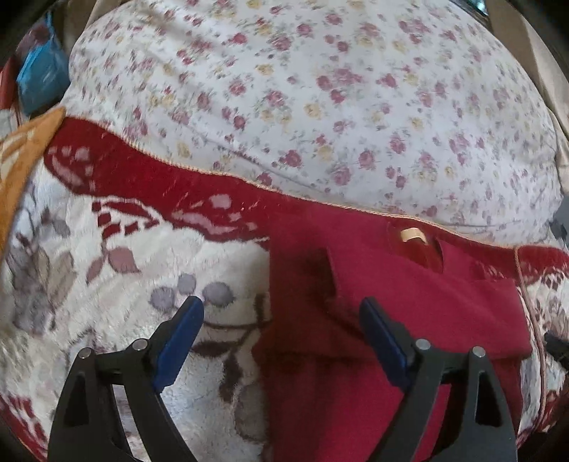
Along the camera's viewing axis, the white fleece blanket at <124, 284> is 0.17 metres out.
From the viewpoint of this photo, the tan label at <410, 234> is 0.28 metres away.
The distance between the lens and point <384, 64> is 0.24 metres.
